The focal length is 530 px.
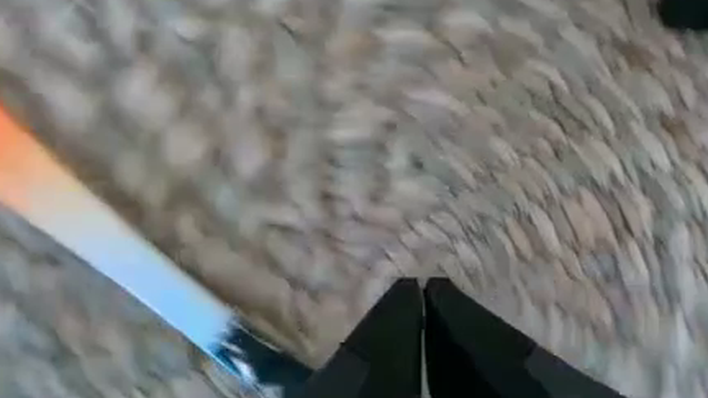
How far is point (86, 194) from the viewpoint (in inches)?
5.72

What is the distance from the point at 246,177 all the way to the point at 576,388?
11.2cm

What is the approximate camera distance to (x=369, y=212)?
155 millimetres

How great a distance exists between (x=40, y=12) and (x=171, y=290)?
82 mm

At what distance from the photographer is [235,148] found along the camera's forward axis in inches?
5.99

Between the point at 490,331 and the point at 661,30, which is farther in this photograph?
the point at 661,30

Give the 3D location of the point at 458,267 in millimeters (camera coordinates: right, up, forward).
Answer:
(31, -20, 155)

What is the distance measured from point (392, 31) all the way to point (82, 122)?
0.295ft

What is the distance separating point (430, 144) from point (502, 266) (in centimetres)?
4.2

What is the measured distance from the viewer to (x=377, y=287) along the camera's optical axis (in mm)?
154

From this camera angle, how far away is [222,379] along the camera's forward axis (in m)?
0.147

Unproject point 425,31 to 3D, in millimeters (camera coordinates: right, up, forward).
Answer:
(21, 49, 157)

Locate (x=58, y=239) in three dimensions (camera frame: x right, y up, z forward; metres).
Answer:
(-0.080, -0.011, 0.144)

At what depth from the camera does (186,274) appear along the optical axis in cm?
14.8

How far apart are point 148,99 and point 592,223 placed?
0.434 ft

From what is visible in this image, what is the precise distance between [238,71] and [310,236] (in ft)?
0.168

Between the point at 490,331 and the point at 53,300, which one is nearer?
the point at 490,331

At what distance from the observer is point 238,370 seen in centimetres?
14.6

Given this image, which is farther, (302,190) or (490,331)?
(302,190)

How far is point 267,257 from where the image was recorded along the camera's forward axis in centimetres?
15.2

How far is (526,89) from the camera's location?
15.9 cm
